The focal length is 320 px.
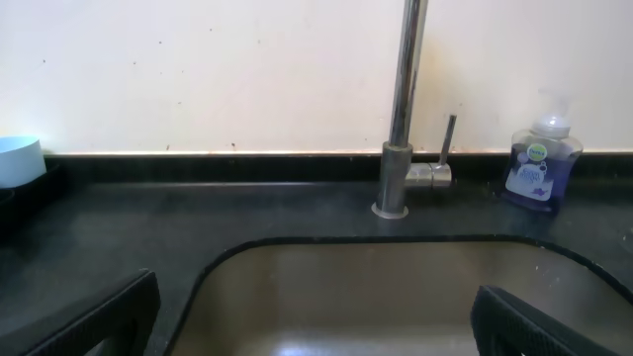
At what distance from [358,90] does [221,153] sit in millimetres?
225

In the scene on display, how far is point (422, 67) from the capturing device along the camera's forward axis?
458 millimetres

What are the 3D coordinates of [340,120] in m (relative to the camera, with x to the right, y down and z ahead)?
(0.038, -0.091, 0.481)

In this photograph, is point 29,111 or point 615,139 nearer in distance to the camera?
point 29,111

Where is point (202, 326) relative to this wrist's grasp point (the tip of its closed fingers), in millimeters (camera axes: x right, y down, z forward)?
(-102, 97, 194)

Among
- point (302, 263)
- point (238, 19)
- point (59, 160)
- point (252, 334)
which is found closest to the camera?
point (252, 334)

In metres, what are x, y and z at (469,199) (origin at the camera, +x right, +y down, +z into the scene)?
(0.222, 0.026, 0.464)

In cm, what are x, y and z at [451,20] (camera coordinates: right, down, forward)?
(18.4, -21.7, 43.4)

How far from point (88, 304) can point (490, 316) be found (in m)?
0.102

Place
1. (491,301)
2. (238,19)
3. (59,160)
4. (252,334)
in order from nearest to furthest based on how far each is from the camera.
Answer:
(491,301) → (252,334) → (238,19) → (59,160)

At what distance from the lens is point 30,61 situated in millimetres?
435

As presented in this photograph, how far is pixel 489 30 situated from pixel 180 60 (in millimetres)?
424

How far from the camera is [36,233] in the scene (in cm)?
39.2

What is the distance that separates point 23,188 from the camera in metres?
0.410

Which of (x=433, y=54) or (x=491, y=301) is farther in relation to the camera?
(x=433, y=54)

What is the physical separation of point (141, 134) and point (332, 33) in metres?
0.314

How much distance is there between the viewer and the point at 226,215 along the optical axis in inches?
16.90

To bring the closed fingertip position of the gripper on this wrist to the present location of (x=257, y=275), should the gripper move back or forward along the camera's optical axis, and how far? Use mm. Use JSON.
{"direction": "forward", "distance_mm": 262}

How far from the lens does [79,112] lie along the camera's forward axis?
1.525 feet

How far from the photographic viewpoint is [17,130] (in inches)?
18.63

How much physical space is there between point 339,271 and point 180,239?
0.622ft

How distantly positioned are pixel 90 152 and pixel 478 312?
0.561m

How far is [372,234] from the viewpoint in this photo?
0.383m

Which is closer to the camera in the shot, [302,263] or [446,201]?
[302,263]

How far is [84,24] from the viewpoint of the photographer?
417mm

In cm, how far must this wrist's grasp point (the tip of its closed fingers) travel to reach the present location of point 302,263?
27.9

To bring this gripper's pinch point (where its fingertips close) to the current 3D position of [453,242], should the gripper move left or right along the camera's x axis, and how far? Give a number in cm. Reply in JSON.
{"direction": "right", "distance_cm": 16.3}
